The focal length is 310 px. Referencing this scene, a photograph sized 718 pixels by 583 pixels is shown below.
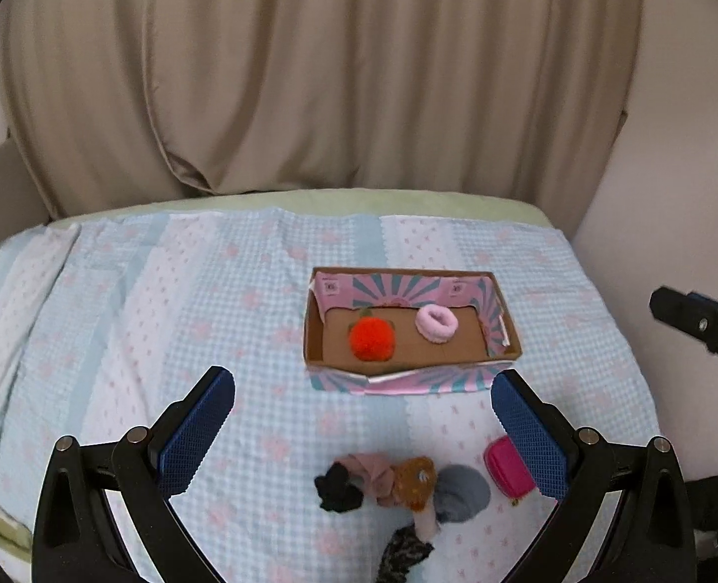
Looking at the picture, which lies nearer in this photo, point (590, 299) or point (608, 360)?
point (608, 360)

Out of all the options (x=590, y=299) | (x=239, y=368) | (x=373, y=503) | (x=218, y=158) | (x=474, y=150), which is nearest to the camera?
(x=373, y=503)

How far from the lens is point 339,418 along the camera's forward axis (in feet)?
1.453

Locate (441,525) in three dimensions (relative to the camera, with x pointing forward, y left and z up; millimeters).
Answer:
(331, -116, -335)

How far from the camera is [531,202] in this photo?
91.7 cm

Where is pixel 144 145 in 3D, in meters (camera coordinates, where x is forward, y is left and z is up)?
(0.655, 0.630, 0.419)

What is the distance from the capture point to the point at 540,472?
0.218 feet

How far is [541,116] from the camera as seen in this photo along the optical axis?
719 millimetres

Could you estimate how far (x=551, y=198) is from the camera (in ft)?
2.775

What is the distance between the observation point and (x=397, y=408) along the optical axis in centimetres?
45.8

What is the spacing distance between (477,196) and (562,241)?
0.970 feet

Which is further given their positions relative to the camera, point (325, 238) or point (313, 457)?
point (325, 238)

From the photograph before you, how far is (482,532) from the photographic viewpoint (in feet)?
1.039

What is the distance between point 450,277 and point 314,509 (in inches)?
16.76

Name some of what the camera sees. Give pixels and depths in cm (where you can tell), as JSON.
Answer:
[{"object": "orange pom-pom", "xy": [372, 340], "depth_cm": 47.2}, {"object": "bed", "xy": [214, 303], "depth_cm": 56.1}, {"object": "shallow cardboard box", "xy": [410, 361]}, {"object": "pink fluffy scrunchie", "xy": [435, 323], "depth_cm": 50.2}]

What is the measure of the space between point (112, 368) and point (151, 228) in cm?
42.3

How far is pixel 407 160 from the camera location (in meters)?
0.833

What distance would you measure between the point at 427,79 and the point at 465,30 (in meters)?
0.181
